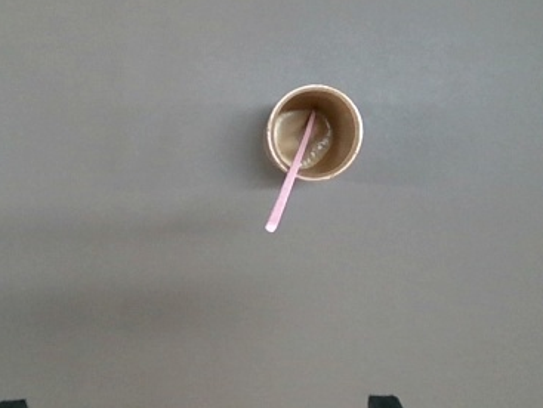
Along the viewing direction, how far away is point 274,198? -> Approximately 0.614 meters.
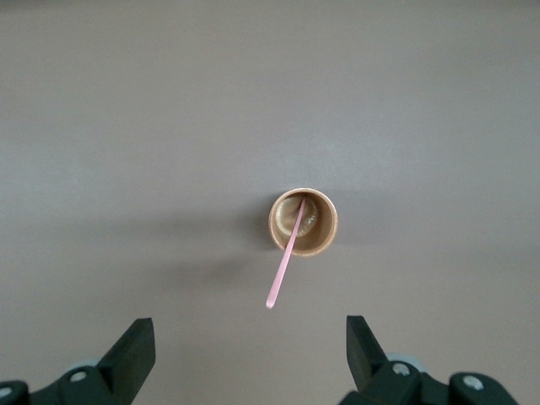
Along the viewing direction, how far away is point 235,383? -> Approximately 0.519 meters.
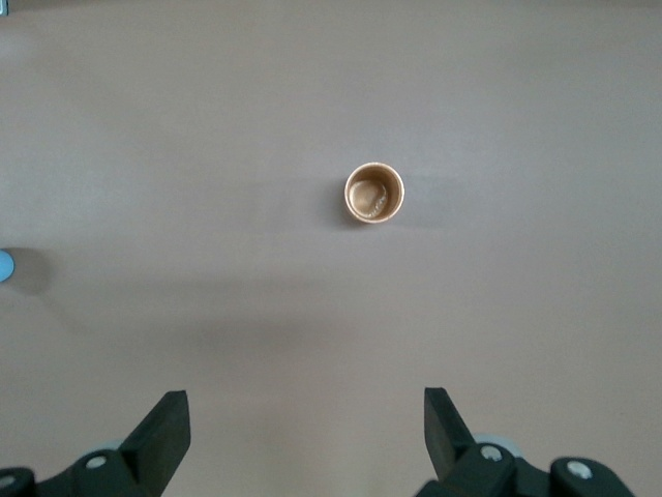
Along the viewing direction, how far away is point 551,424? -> Approximately 0.696 meters.
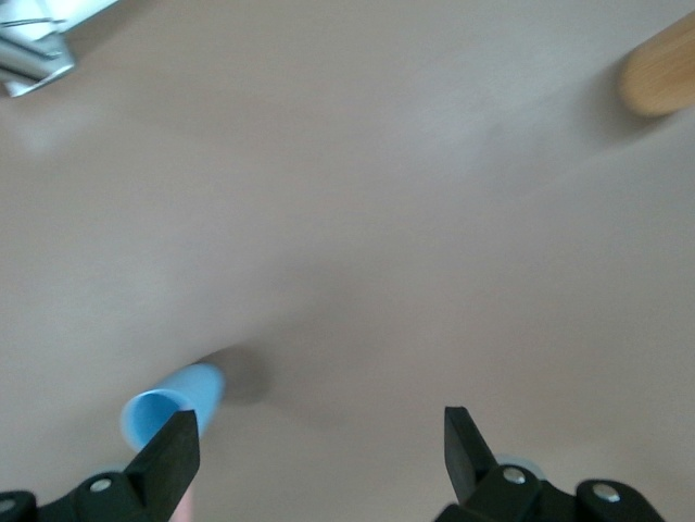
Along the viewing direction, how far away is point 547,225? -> Approximately 0.481 meters.
